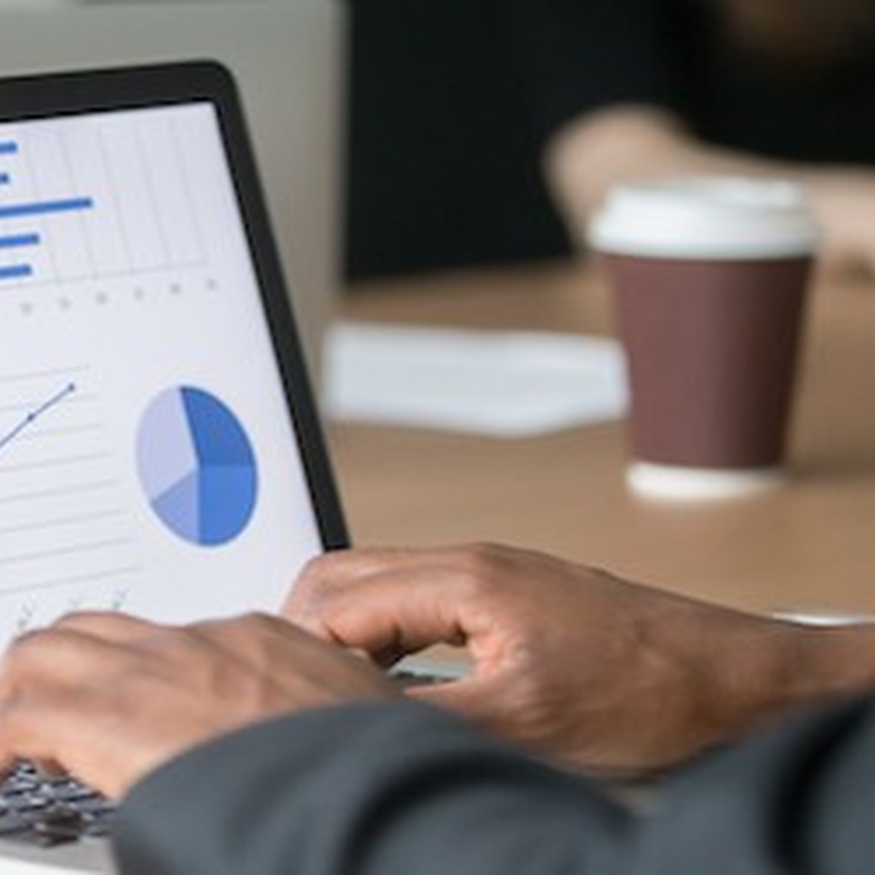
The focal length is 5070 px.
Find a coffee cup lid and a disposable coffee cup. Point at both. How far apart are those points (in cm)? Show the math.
Coffee cup lid: pixel (705, 218), depth ≈ 204.2 cm
Disposable coffee cup: pixel (708, 327), depth ≈ 204.4 cm
Gap in the image plane ≈ 4.4 cm
Depth gap = 204.4 - 204.2 = 0.2 cm
Total distance = √(gap in the image plane² + depth gap²) = √(4.4² + 0.2²) = 4.4 cm
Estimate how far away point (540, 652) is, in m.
1.47
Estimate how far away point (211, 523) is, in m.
1.62
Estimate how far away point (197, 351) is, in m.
1.64
